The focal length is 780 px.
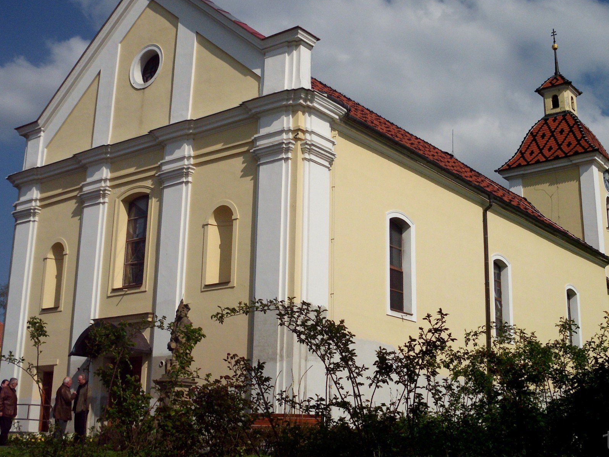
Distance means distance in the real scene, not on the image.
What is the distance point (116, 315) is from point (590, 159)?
21.7m

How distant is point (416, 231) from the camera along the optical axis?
61.9ft

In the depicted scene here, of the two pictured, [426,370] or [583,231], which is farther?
[583,231]

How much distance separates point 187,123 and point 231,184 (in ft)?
6.63

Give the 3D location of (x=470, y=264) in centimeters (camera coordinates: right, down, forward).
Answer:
(446, 98, 2083)

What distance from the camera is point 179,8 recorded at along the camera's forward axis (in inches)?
780

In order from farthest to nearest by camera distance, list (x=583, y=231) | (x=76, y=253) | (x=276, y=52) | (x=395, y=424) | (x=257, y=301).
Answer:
(x=583, y=231)
(x=76, y=253)
(x=276, y=52)
(x=257, y=301)
(x=395, y=424)

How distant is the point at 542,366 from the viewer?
9.14 m

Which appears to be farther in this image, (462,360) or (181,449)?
(462,360)

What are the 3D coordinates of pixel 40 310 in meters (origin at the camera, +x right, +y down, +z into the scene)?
(-6.95, 2.15, 21.01)

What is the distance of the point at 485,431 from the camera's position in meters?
8.17

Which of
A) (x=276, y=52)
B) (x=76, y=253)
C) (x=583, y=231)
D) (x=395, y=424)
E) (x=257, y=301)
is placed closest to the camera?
(x=395, y=424)

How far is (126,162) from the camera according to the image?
1976 cm

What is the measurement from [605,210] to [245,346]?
870 inches

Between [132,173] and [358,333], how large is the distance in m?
7.17

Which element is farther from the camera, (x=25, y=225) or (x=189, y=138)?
(x=25, y=225)

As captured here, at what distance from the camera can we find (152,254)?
18.4 m

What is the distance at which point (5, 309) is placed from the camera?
22.0 meters

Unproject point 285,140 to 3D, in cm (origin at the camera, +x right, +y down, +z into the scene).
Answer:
(-39, -183, 1618)

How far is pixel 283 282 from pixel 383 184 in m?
4.05

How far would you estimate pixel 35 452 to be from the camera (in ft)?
30.4

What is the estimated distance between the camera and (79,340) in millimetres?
18152

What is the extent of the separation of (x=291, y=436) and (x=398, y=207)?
34.5 feet
